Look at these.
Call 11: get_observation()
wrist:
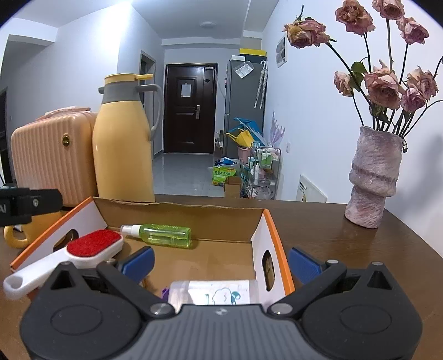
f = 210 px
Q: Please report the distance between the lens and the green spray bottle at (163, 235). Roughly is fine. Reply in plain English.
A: It's roughly 13 inches from the lens.
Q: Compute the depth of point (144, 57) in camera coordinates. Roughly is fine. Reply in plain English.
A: The depth is 110 inches.
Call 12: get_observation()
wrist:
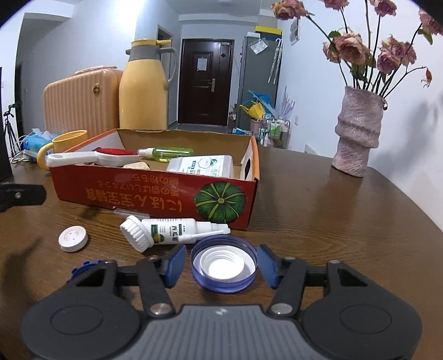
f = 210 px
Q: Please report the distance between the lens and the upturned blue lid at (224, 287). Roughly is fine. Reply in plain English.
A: About 7 inches from the camera.
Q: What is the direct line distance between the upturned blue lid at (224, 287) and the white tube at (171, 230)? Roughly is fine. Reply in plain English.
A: About 3 inches, straight-line.
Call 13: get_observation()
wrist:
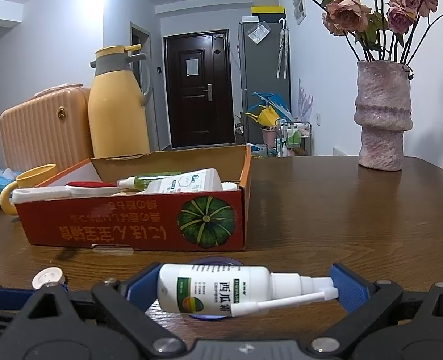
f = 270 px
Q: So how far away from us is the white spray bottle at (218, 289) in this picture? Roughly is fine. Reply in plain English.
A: I'd estimate 5 inches.
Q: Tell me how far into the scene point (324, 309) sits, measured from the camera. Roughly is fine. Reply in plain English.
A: Depth: 7 inches.
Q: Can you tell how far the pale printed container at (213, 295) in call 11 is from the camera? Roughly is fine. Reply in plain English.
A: It's about 7 inches away.
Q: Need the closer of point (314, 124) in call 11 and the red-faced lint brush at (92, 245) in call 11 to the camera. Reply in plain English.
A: The red-faced lint brush at (92, 245) in call 11 is closer.
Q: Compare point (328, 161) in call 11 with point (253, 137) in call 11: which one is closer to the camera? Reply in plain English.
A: Closer: point (328, 161) in call 11
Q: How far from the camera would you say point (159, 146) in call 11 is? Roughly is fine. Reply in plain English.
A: Roughly 170 inches from the viewpoint.
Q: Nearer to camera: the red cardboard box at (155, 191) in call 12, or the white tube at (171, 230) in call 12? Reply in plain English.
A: the white tube
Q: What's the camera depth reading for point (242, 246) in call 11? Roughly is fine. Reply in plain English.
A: Depth: 14 inches.
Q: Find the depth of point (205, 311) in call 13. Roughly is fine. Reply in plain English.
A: Depth: 5 inches.
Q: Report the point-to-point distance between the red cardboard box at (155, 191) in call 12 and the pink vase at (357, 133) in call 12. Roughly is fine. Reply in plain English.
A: Just about 20 inches.
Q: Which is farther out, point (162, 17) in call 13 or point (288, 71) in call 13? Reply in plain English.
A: Point (162, 17) in call 13 is further away.
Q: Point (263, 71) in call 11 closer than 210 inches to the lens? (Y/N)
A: Y
